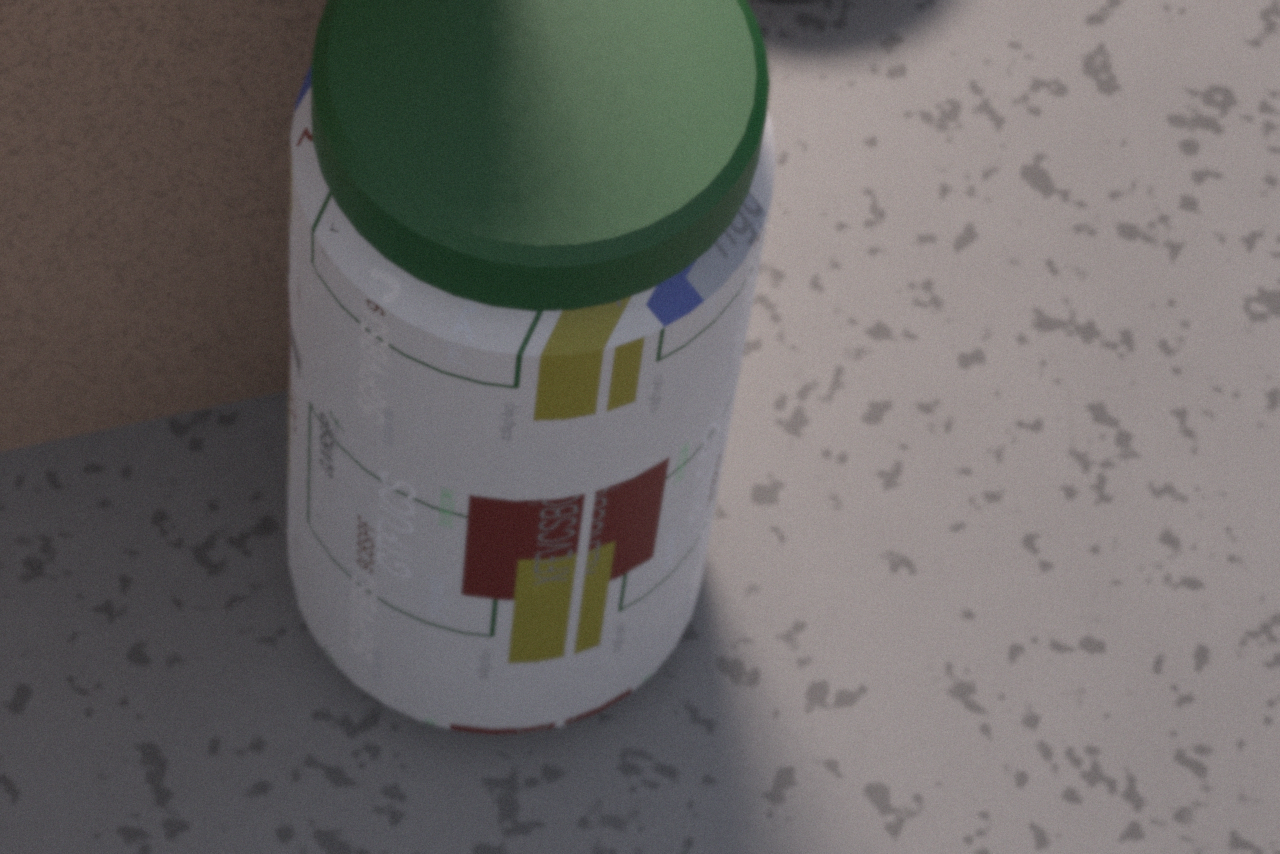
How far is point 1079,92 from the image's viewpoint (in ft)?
2.456

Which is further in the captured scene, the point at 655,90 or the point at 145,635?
the point at 145,635

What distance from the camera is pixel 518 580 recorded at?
24.78 inches

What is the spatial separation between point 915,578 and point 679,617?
0.046 m

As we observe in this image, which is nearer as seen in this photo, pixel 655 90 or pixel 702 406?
pixel 655 90

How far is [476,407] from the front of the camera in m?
0.587

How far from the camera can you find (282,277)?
0.677m

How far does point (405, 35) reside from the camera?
0.574 metres

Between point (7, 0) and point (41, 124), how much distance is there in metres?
0.032

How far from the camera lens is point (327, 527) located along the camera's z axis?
2.111 feet

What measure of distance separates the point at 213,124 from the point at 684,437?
0.279 feet

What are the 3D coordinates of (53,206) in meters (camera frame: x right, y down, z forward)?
(-0.086, -0.032, 0.641)

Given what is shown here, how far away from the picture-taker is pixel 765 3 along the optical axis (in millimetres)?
753

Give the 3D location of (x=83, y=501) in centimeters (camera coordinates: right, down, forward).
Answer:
(-8.9, 1.2, 69.5)

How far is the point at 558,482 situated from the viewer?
605 mm

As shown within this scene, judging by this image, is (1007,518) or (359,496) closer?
(359,496)
